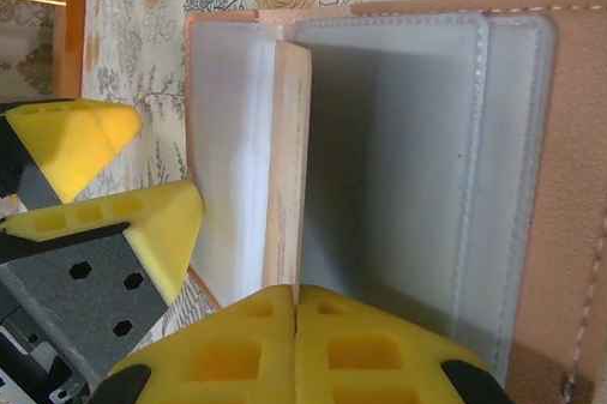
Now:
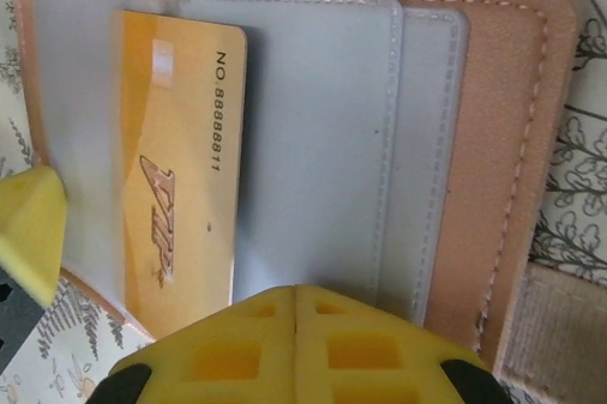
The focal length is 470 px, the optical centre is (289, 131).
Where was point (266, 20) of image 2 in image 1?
[363, 43]
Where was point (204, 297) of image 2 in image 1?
hidden
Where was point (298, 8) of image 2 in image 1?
[388, 28]
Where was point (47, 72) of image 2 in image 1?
[198, 98]
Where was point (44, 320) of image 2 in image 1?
[180, 324]
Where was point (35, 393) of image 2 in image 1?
hidden
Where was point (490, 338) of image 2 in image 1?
out of view
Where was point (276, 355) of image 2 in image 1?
on the gripper
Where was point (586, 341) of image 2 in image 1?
out of view
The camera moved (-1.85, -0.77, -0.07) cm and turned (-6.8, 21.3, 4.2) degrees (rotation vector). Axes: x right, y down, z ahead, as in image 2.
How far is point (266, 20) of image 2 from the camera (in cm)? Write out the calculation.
Same point in image 1: (363, 43)
Lens distortion: small
Without the rotation = (363, 43) rotated by (6.8, -21.3, -4.2) degrees = (176, -17)
Disparity in x = 176 - 266 = -90 px
Pixels from centre = 176 - 289 = -113 px
Depth = (focal length * move right - pixels from centre * move ahead) / disparity = (470 * (-1.85) - (-113) * (-0.07)) / (-90) = (-869.5 - 7.91) / (-90) = -877.41 / (-90) = 9.7 cm
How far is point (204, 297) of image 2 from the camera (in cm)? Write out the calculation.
Same point in image 1: hidden, so can't triangulate
Estimated depth ~ 11.3 cm
